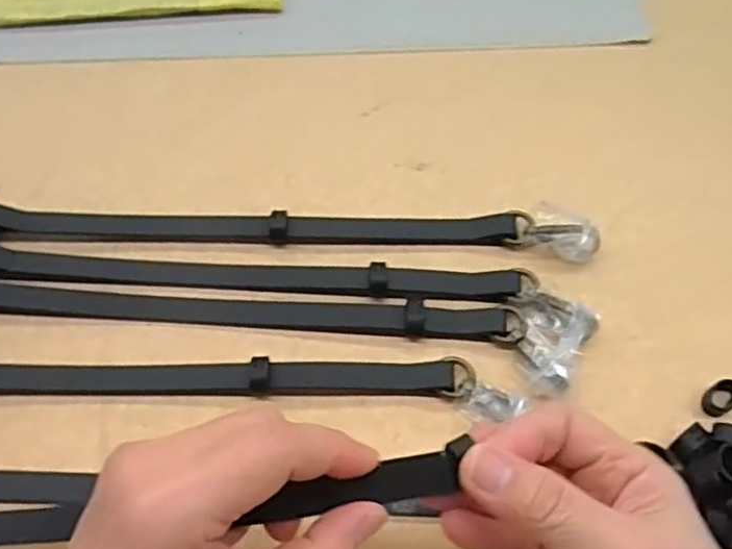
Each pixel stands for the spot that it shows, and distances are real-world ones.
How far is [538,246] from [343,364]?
0.133m

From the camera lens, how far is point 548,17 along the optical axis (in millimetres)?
595

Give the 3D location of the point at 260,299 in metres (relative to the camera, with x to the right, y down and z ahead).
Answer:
(-0.061, 0.014, 0.389)

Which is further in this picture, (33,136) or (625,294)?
(33,136)

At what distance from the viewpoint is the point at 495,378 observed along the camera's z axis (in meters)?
0.359

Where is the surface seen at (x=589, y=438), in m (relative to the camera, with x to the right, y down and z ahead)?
(0.088, 0.064, 0.270)

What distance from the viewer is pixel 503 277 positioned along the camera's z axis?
0.389 meters

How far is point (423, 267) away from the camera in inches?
15.52

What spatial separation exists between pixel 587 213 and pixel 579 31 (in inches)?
9.75

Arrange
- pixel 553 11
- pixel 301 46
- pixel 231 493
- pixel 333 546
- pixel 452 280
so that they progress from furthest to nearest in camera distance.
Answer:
pixel 553 11, pixel 301 46, pixel 452 280, pixel 333 546, pixel 231 493

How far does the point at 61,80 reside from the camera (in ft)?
1.547

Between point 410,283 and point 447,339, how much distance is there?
0.038 m

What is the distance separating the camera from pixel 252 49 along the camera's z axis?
0.500 meters

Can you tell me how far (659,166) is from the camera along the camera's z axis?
0.441m

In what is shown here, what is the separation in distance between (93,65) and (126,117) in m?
0.062

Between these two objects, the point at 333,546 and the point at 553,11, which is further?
the point at 553,11

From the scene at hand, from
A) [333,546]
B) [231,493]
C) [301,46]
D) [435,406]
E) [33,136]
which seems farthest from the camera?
[301,46]

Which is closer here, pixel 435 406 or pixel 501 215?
pixel 435 406

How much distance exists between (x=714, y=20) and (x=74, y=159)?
0.462 metres

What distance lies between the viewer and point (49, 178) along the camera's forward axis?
423 millimetres

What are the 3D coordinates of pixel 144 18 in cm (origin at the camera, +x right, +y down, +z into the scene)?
(-16.7, -19.2, 50.4)

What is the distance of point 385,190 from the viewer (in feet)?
1.415

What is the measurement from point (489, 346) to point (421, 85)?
7.67 inches
